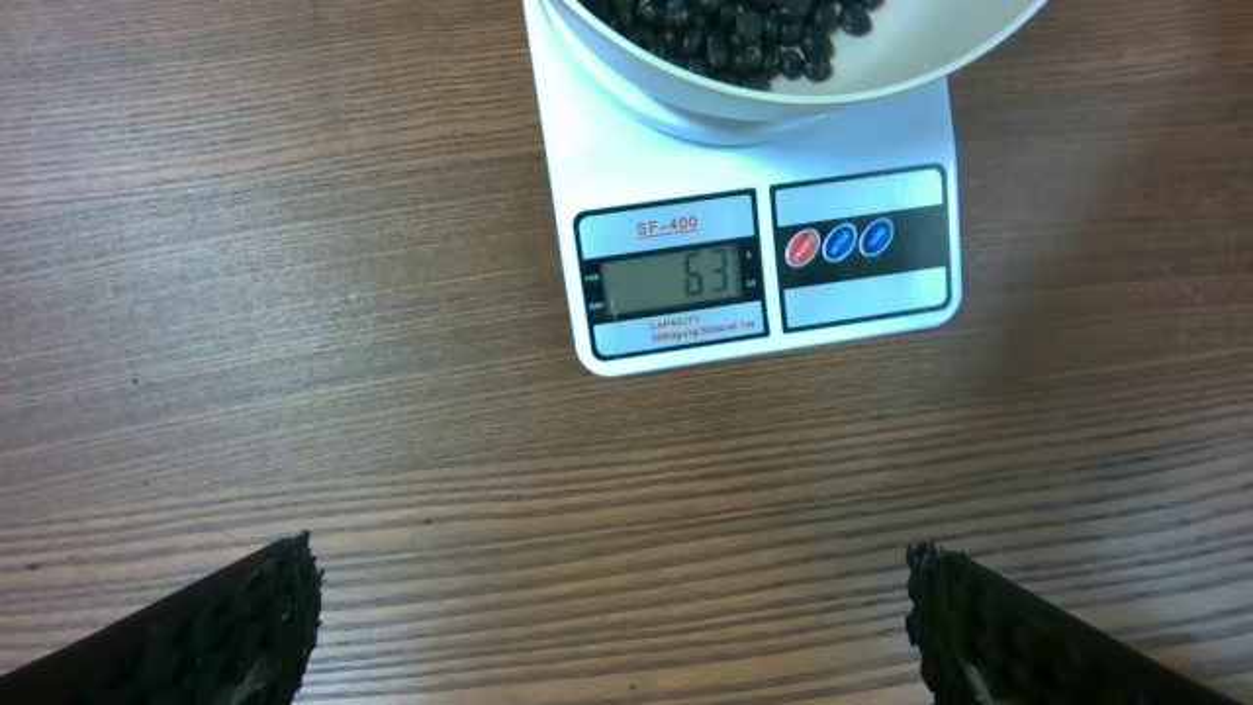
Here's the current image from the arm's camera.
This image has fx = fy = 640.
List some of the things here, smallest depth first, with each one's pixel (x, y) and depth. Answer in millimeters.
white bowl: [911, 44]; 197 mm
black bean: [694, 42]; 198 mm
black bean: [748, 28]; 199 mm
black bean: [719, 57]; 200 mm
black bean: [748, 61]; 203 mm
black bean: [772, 57]; 206 mm
black bean: [791, 65]; 207 mm
black bean: [817, 46]; 208 mm
white digital kitchen scale: [686, 239]; 236 mm

